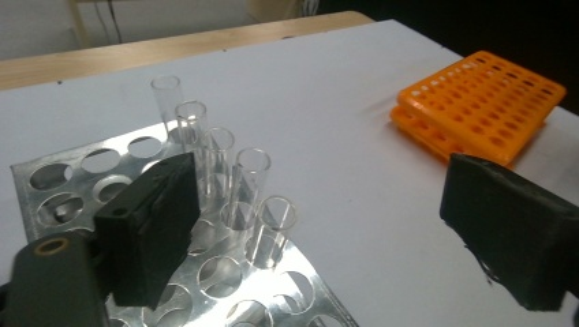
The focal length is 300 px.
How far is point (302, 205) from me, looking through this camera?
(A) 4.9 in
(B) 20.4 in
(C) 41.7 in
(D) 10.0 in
D
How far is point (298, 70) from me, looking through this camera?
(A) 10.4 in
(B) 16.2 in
B
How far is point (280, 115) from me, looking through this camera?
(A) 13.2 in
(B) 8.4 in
A
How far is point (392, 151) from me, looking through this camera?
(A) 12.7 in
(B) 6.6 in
A
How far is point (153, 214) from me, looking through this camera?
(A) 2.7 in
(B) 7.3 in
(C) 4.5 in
A
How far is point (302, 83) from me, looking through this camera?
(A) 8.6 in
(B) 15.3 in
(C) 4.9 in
B
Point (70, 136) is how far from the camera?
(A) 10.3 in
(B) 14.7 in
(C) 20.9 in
A
